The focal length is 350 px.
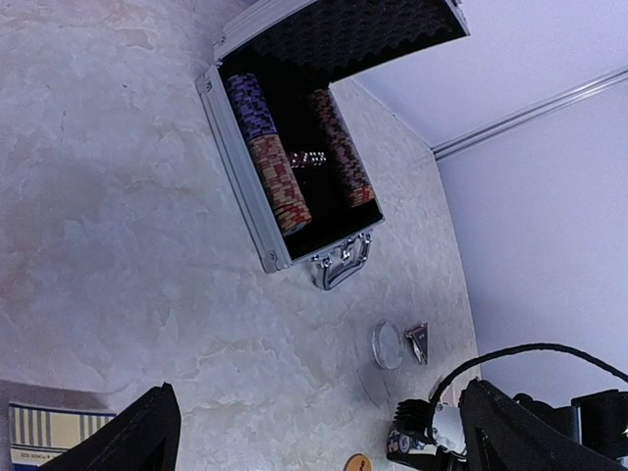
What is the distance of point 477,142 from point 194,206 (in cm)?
84.3

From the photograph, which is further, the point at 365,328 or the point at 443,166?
the point at 443,166

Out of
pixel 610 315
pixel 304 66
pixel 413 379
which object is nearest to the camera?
pixel 304 66

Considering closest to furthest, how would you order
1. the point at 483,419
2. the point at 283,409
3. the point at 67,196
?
the point at 483,419 → the point at 67,196 → the point at 283,409

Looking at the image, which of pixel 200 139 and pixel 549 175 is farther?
pixel 549 175

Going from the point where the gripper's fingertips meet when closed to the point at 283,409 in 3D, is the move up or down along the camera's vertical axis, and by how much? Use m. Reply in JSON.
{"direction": "down", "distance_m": 0.100}

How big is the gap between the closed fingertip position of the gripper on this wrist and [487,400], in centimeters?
4.8

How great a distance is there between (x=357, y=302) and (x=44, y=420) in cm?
34.3

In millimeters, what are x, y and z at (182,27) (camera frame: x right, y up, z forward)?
(-147, 230, 316)

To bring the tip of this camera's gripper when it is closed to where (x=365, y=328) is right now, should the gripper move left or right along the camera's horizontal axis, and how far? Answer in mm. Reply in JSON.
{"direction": "right", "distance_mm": 59}

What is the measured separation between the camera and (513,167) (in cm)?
79.8

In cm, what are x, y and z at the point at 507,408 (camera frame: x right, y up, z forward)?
(4.8, -4.3, 7.0)

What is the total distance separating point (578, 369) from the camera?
1.972 feet

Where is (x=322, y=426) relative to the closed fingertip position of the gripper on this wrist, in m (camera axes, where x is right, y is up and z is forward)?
(0.005, -0.133, 0.207)

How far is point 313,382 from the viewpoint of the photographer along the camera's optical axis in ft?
1.03

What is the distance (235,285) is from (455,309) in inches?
21.03

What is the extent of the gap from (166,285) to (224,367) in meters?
0.08

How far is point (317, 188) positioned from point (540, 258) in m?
0.64

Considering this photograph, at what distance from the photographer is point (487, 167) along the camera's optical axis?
850 mm

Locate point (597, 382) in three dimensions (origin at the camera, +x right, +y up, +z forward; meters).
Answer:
(0.647, -0.335, 0.561)

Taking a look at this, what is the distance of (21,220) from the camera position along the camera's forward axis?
0.16m

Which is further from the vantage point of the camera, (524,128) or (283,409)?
(524,128)

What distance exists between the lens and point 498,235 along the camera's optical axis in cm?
80.1

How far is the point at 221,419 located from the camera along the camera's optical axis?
0.23 meters

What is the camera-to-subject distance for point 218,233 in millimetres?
285

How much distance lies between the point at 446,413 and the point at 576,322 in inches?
23.67

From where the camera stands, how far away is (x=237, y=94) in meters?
0.30
